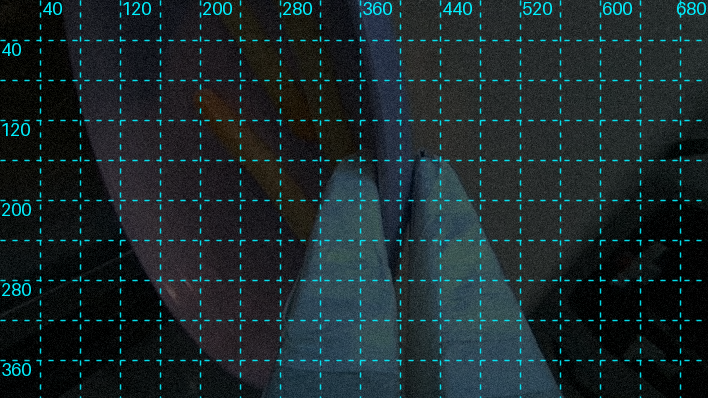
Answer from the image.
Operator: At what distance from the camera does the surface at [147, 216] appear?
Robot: 21.5 centimeters
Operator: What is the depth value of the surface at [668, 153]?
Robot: 26.1 centimeters
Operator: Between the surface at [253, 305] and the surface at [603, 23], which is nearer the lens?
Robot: the surface at [253, 305]
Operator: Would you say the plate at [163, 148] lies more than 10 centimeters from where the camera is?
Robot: yes
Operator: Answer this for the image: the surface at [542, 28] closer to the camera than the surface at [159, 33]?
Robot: no
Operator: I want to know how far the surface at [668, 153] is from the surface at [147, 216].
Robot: 25.3 centimeters
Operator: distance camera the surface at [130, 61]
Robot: 20.7 centimeters
